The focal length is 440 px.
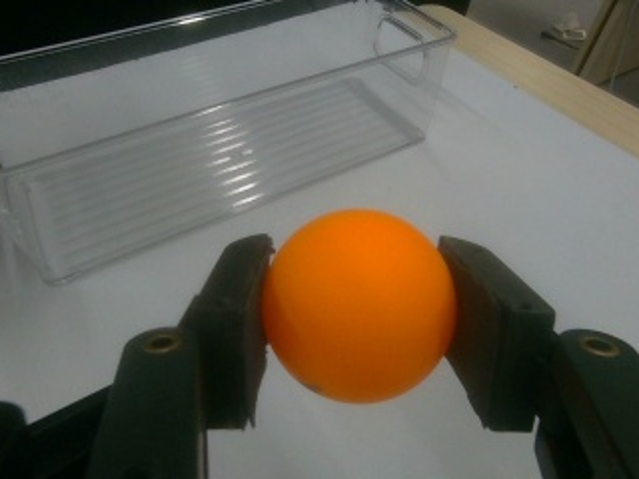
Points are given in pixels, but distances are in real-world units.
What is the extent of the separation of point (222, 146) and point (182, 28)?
3.82 inches

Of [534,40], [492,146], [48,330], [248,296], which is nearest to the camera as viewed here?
[248,296]

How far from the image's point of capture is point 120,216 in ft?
0.71

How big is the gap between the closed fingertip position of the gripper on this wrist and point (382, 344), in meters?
0.04

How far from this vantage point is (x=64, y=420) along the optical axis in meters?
0.06

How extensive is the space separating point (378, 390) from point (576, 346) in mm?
33

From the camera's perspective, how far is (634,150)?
0.33 meters

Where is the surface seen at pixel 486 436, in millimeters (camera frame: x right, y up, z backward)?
(68, -81, -178)

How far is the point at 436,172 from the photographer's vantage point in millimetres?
280

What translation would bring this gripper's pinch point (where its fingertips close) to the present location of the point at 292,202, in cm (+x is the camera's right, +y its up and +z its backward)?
(-2.3, 2.9, -14.9)

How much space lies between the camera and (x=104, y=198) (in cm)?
20.3

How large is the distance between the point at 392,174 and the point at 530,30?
2.08m

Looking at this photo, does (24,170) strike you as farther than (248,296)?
Yes

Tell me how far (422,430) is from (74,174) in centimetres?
18.3

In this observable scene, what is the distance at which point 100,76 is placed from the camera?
25.3 centimetres

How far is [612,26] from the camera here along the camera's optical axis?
1423 mm

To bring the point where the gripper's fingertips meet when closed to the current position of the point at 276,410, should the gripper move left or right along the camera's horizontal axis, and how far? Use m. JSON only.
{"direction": "left", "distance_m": 0.025}

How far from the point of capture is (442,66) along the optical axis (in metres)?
0.26

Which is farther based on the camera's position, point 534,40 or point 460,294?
point 534,40

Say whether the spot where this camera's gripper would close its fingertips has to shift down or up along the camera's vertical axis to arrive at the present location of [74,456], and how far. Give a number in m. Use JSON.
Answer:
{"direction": "down", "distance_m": 0.024}

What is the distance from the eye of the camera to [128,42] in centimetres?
24.9

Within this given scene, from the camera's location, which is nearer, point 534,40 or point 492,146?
point 492,146

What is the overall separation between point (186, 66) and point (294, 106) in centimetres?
10.0

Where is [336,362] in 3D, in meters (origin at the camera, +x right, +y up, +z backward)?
(0.003, -0.022, -0.076)

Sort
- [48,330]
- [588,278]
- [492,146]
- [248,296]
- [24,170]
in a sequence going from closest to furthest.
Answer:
[248,296] < [24,170] < [48,330] < [588,278] < [492,146]

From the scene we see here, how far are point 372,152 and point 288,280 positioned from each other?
221 millimetres

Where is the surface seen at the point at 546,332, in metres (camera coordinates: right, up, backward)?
(0.035, -0.015, -0.068)
